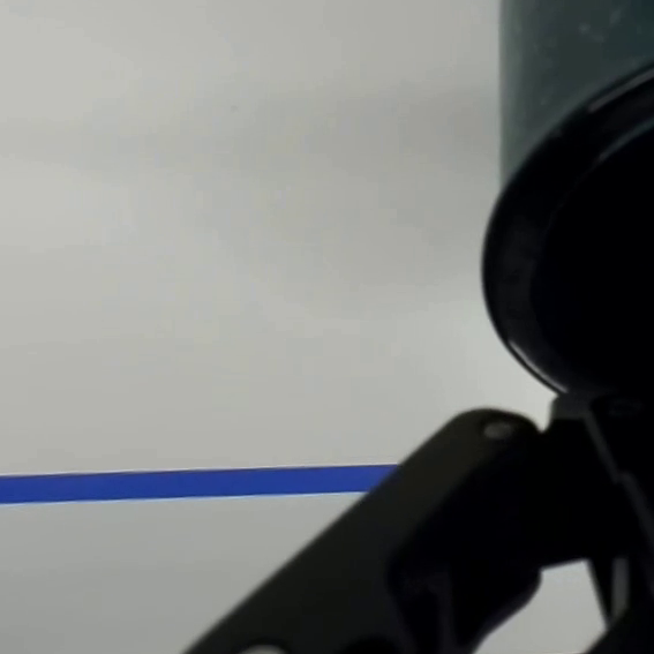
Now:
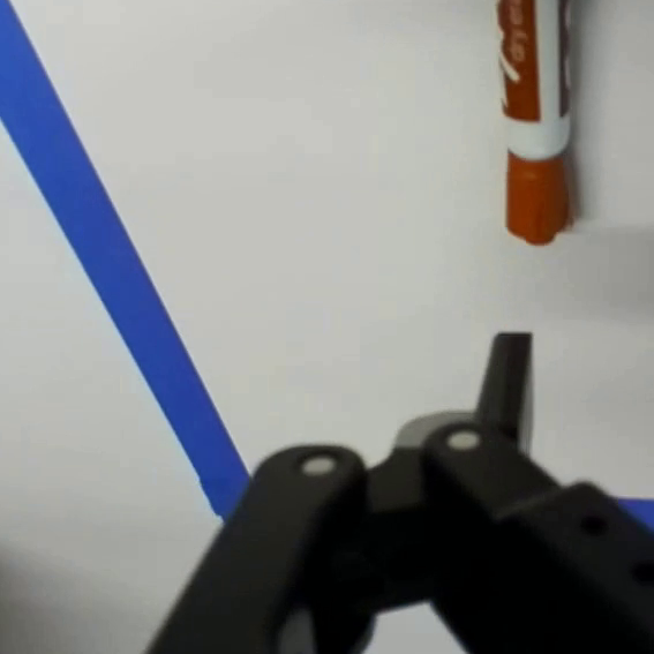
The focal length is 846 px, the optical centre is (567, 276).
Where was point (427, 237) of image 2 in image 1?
out of view
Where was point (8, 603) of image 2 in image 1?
out of view
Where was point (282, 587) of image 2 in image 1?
on the gripper
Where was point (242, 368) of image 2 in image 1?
out of view
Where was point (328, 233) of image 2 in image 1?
out of view
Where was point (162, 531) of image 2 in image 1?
out of view
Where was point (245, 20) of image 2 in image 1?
out of view
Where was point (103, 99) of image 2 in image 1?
out of view
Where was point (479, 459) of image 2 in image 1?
on the gripper
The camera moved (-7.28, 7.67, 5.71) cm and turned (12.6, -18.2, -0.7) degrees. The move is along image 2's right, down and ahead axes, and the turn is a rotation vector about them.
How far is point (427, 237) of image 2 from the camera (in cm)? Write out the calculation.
In image 1: out of view, so can't triangulate
Depth ≈ 24.9 cm
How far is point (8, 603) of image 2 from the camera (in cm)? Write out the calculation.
In image 1: out of view, so can't triangulate
Depth ≈ 43.8 cm
